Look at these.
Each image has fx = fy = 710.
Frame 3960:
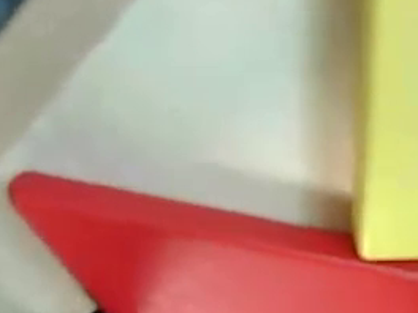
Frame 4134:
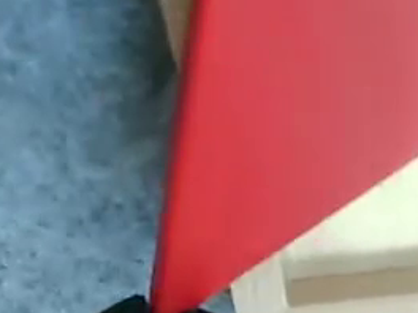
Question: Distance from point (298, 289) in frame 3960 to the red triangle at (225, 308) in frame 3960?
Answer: ~1.2 cm

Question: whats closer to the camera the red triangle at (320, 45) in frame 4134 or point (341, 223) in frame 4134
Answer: The red triangle at (320, 45) in frame 4134

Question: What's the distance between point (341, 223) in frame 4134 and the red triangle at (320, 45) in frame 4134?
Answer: ~3.8 cm

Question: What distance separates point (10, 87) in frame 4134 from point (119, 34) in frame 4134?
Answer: ~2.2 cm

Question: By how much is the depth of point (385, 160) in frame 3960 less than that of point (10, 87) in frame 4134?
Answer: 3.1 cm

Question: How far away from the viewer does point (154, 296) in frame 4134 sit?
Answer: ~12.2 cm

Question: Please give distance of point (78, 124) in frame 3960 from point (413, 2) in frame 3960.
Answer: ~4.6 cm

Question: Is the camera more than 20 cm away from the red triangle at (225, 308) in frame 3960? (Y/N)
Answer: N

